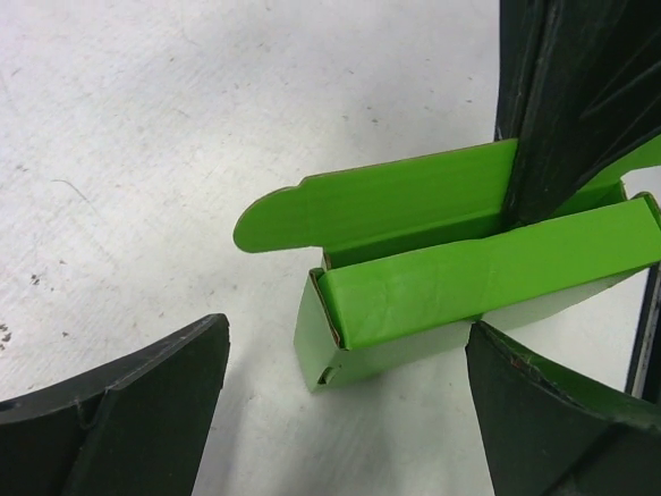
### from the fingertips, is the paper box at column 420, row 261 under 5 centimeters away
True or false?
true

